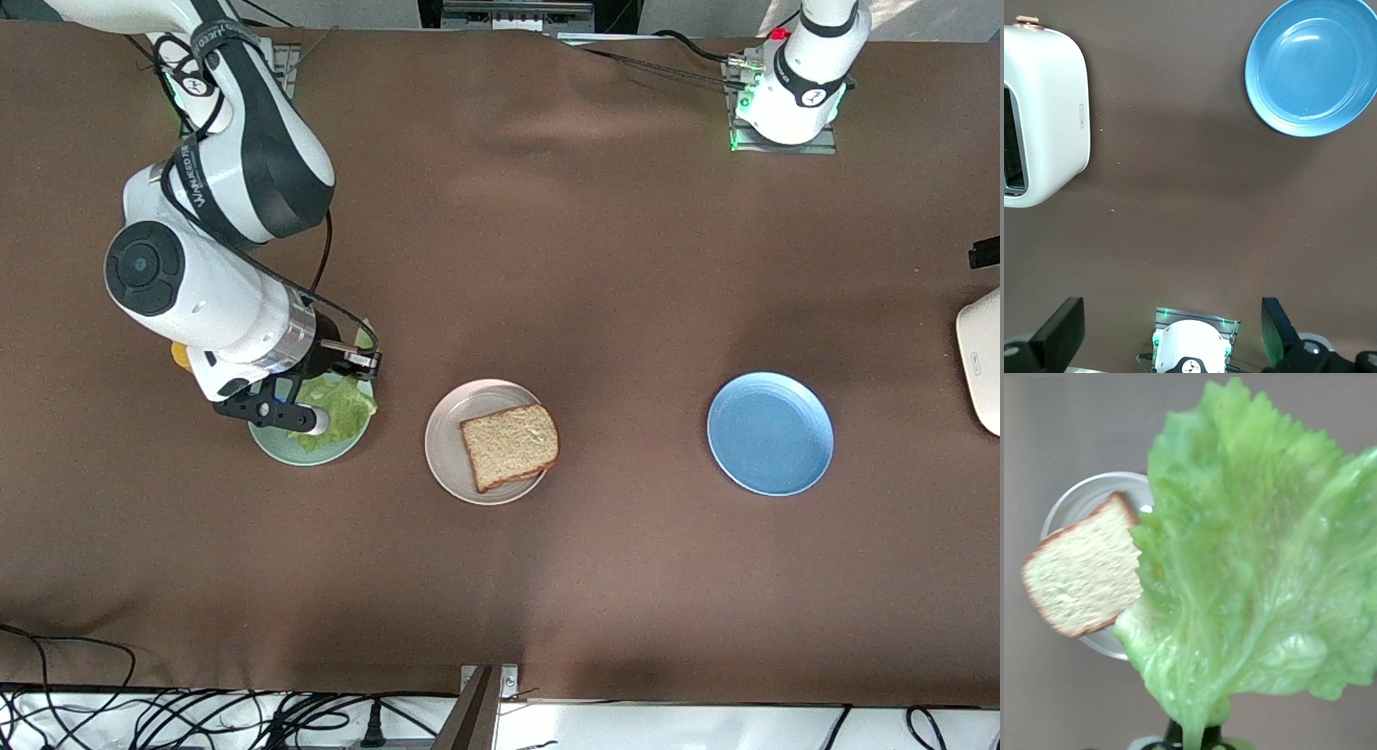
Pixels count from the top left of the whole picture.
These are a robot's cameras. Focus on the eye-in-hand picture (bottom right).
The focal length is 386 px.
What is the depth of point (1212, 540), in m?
0.12
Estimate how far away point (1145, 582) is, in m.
0.13
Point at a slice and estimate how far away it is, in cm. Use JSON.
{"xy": [1084, 576], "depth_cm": 38.1}
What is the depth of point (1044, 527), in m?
0.40
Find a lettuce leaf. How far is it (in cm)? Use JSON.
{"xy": [1272, 562], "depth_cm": 12.1}
